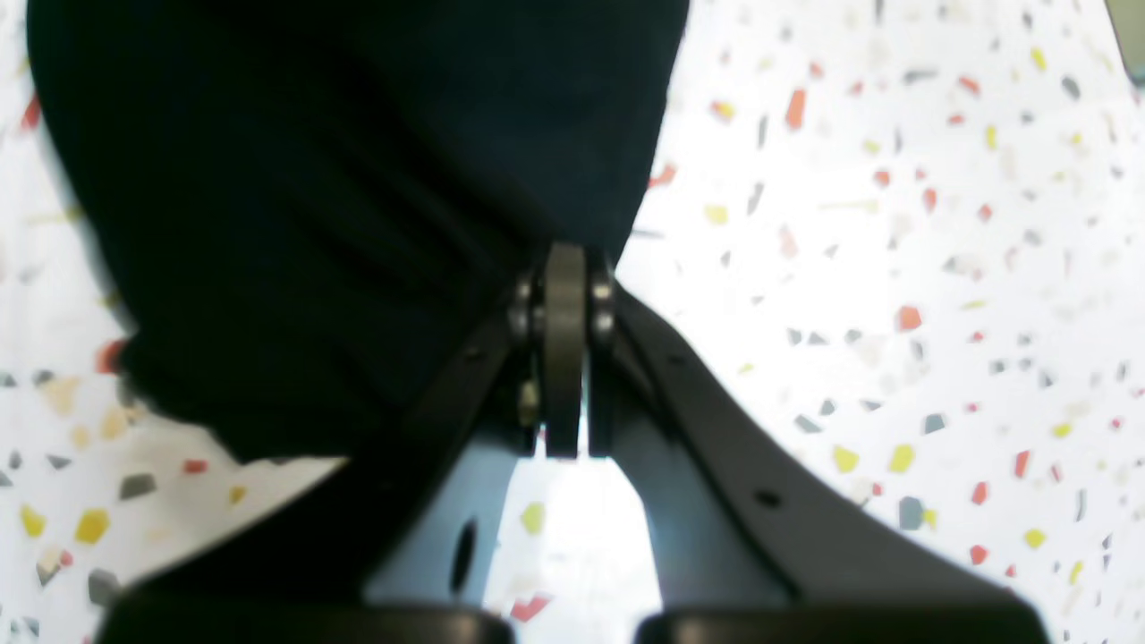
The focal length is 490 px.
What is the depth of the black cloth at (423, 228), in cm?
17.7
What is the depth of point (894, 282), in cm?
21.1
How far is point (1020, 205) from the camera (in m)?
0.222
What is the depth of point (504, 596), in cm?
18.3
